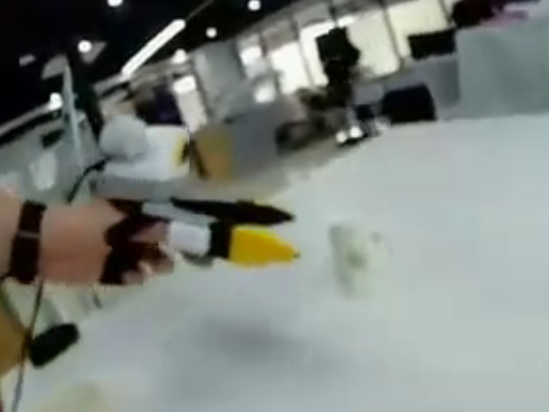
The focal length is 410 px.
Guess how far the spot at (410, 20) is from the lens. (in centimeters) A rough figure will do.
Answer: Looks like 492cm.
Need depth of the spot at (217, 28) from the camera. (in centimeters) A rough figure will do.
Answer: Its depth is about 518cm.
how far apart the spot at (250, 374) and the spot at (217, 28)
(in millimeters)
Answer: About 5530mm.
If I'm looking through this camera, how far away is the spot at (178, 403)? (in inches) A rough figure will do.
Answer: I'd estimate 13in.
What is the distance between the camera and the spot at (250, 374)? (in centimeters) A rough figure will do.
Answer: Depth: 34cm.
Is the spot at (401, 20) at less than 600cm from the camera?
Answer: yep
